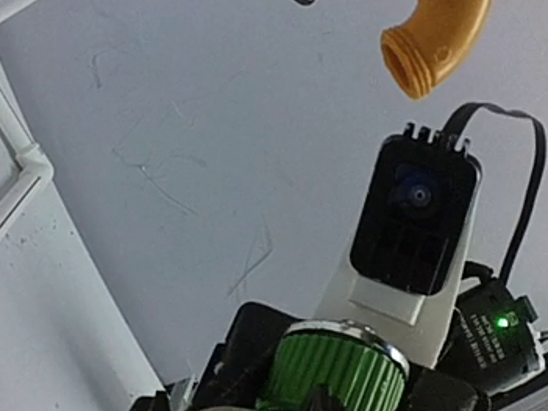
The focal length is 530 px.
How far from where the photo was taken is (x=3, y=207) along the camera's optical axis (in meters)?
0.51

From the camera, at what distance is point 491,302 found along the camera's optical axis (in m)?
0.25

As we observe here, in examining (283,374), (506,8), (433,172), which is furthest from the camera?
(506,8)

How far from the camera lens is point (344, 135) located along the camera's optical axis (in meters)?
0.68

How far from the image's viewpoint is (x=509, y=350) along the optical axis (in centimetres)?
23.6

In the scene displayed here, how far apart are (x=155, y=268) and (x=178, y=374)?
163 millimetres

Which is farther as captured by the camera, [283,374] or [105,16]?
[105,16]

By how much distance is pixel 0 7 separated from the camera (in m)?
0.49

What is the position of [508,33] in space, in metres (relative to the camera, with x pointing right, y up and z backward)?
(0.317, 0.221, -0.638)

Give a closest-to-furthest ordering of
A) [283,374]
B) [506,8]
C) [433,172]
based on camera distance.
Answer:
[283,374] < [433,172] < [506,8]

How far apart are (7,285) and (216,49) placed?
389mm

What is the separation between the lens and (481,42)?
643 millimetres

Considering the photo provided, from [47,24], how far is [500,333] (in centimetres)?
66.7

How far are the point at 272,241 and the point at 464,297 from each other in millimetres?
462

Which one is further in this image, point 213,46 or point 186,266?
point 186,266

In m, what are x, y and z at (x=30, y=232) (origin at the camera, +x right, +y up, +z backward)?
(-0.276, -0.035, -0.562)

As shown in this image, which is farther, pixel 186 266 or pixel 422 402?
pixel 186 266

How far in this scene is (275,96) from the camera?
0.67 meters

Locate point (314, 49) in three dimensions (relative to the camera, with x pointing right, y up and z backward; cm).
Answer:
(5.3, 20.0, -66.2)

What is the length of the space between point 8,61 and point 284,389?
68.9cm

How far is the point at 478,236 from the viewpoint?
0.69 metres

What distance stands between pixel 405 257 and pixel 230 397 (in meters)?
0.08

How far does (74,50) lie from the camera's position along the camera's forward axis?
2.169 ft
